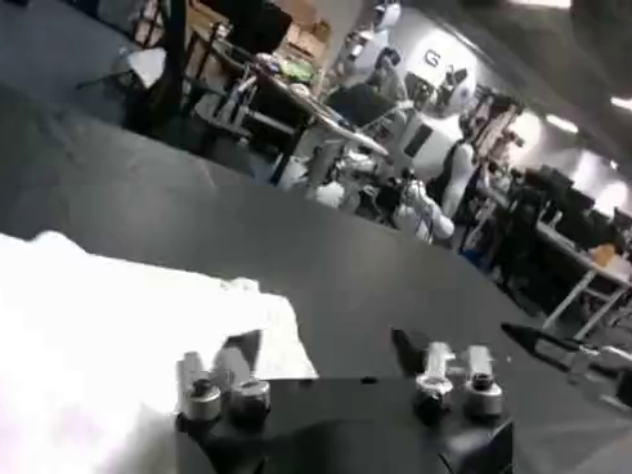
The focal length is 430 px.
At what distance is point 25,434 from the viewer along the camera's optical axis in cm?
18.5

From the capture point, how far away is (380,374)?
36.3 cm

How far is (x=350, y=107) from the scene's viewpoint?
2.065m

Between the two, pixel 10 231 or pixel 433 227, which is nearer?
pixel 10 231

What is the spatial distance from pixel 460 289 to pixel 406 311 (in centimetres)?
20.7

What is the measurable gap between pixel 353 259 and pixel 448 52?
6539 mm

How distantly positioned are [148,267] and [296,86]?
1978 millimetres

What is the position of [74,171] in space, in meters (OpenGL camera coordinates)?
(-0.228, 0.061, -0.394)

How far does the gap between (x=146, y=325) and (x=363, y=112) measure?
1877 mm

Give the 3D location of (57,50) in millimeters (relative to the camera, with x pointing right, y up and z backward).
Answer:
(-2115, 1520, -3408)

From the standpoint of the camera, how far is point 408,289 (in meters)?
0.558

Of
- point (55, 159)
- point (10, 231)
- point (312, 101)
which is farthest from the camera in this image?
point (312, 101)

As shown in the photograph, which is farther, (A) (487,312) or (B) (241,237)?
(A) (487,312)

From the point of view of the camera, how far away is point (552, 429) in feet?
1.403

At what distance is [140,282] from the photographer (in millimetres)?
299

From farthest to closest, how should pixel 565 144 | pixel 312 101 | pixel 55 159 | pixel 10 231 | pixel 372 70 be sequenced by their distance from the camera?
pixel 565 144, pixel 372 70, pixel 312 101, pixel 55 159, pixel 10 231

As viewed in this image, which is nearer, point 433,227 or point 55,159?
point 55,159

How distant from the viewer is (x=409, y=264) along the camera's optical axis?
0.639m

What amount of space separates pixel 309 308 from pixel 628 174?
710.1 cm

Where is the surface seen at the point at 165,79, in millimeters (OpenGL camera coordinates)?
(-573, 599, -1599)

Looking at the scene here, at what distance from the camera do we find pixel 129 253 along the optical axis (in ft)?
1.092

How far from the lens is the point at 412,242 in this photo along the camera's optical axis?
74.4 cm

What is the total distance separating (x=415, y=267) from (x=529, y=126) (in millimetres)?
6593
